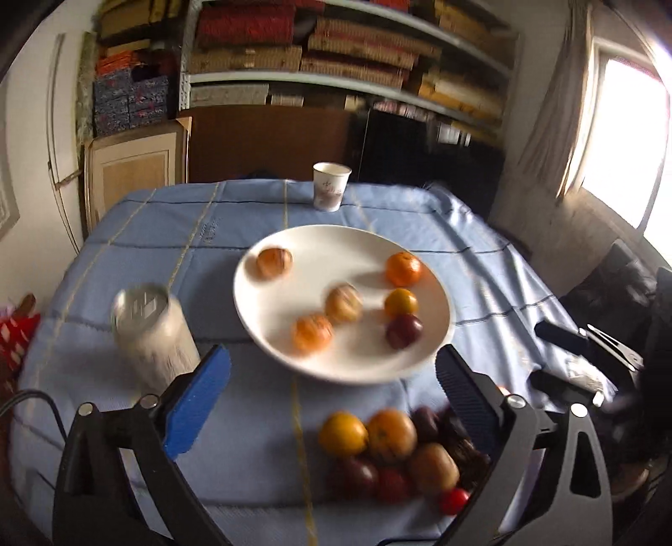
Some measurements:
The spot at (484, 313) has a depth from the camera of 0.342 m.
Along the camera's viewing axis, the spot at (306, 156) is 1.189 m out.
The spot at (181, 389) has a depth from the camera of 0.072 m.
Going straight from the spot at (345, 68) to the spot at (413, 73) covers 0.440 m.
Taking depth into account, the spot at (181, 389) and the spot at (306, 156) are 1.289 m apart.
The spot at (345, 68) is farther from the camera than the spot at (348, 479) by 0.816 m.
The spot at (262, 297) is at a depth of 0.287 m.
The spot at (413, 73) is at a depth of 1.081 m.
